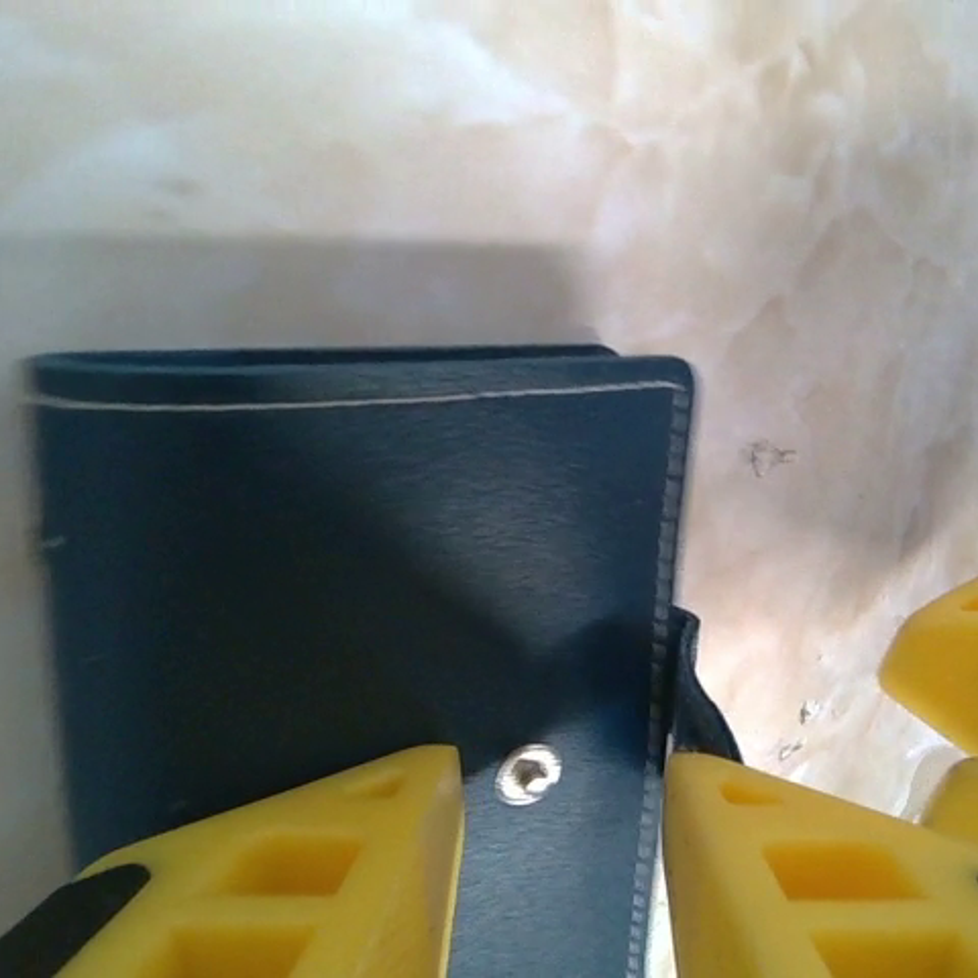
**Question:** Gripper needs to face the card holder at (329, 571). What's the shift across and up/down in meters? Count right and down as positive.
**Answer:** (-0.024, -0.029)

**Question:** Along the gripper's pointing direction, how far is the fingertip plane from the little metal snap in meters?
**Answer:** 0.008

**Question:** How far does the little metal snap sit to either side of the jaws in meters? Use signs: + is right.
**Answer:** -0.005

